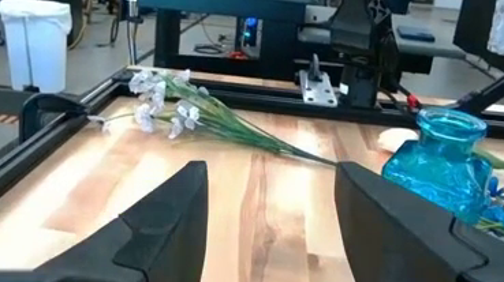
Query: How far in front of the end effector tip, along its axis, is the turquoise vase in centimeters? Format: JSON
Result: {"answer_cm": 17.7}
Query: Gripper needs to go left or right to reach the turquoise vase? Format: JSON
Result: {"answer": "right"}
